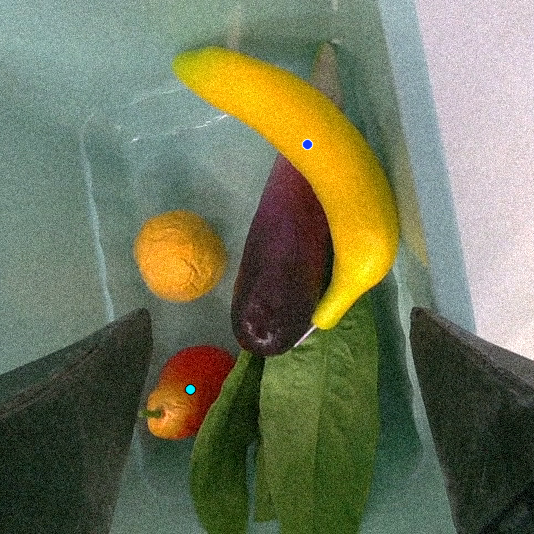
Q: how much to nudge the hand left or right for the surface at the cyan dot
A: To be in line with the surface at the cyan dot, the fingertips should slide 5.6 cm to the left.
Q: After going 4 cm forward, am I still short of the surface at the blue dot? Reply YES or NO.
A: YES
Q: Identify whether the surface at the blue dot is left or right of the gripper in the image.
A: In the photo, the surface at the blue dot is found to the right of the gripper.
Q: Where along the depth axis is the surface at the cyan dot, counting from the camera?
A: The surface at the cyan dot appears at a camera distance of 26.2 cm.
